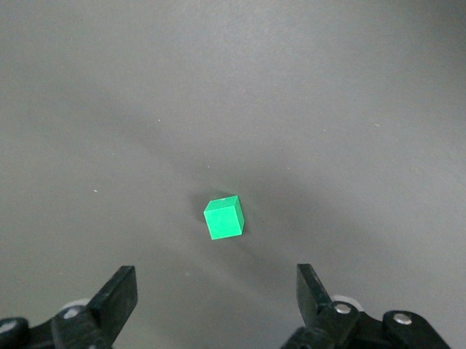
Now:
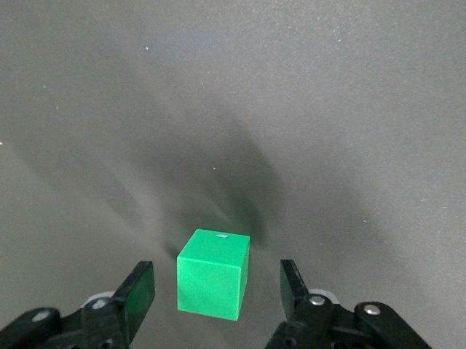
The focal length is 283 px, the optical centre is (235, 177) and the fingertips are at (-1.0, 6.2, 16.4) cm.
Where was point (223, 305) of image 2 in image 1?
[231, 224]
